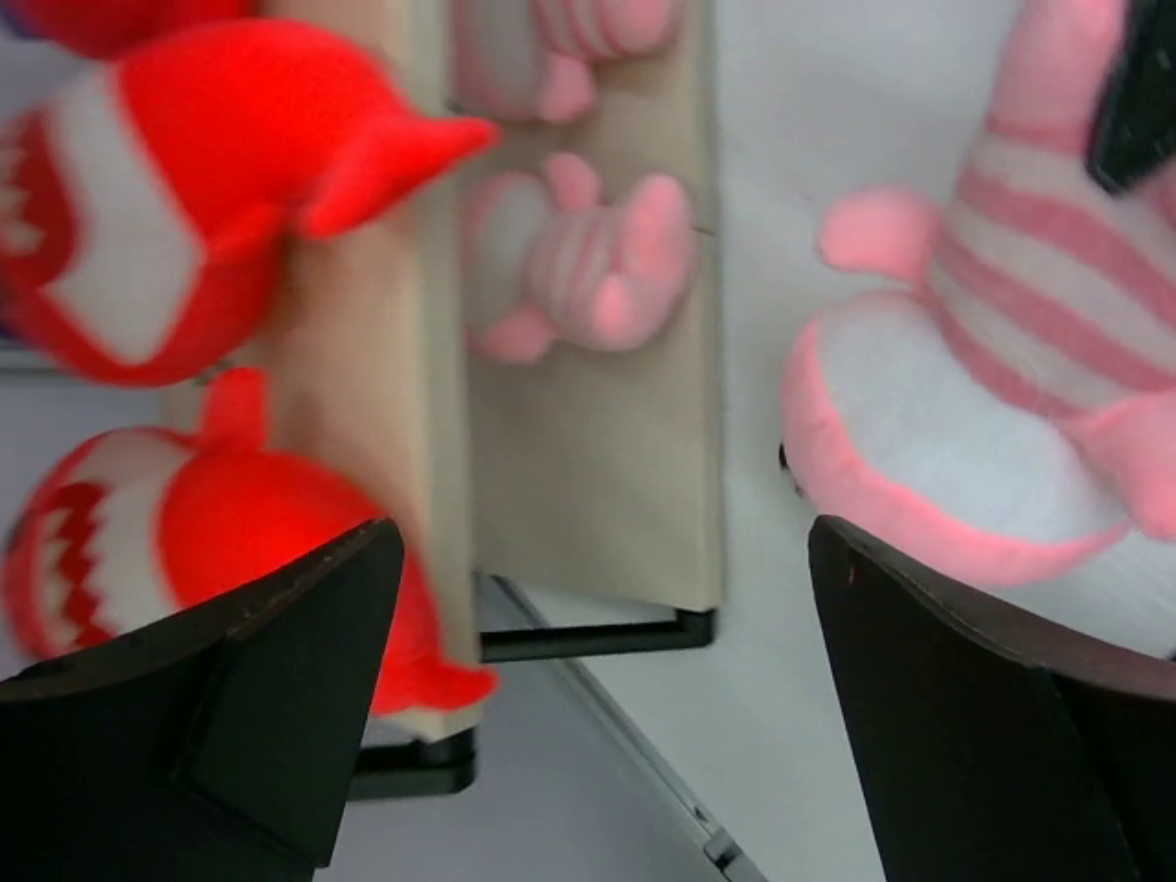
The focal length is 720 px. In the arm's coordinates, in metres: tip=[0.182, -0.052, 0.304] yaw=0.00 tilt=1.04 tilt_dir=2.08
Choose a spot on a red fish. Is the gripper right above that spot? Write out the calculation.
Red fish: at (157, 184)
Going straight down, the gripper lands at: (811, 498)
Error right in the picture ≈ -0.172 m
Error up in the picture ≈ 0.104 m
Picture right, in the arm's axes = (cos(yaw), sin(yaw)) = (cos(0.00), sin(0.00)) = (1.000, 0.000)
Picture up, in the arm's axes = (-sin(yaw), cos(yaw)) = (0.000, 1.000)
Move = error right × picture right + error up × picture up = -0.172 × (1.000, 0.000) + 0.104 × (0.000, 1.000) = (-0.172, 0.104) m
Target = tip + move = (0.182, -0.052) + (-0.172, 0.104) = (0.010, 0.052) m
Distance to move = √((-0.172)² + 0.104²) = 0.201 m
Lined up (within 0.02 m)? 0.201 ≥ 0.02, so no
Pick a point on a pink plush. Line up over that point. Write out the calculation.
Pink plush: at (585, 274)
Going straight down, the gripper lands at: (811, 498)
Error right in the picture ≈ -0.165 m
Error up in the picture ≈ 0.106 m
Picture right, in the arm's axes = (cos(yaw), sin(yaw)) = (cos(0.00), sin(0.00)) = (1.000, 0.000)
Picture up, in the arm's axes = (-sin(yaw), cos(yaw)) = (0.000, 1.000)
Move = error right × picture right + error up × picture up = -0.165 × (1.000, 0.000) + 0.106 × (0.000, 1.000) = (-0.165, 0.106) m
Target = tip + move = (0.182, -0.052) + (-0.165, 0.106) = (0.017, 0.054) m
Distance to move = √((-0.165)² + 0.106²) = 0.196 m
Lined up already (within 0.02 m)? 0.196 ≥ 0.02, so no
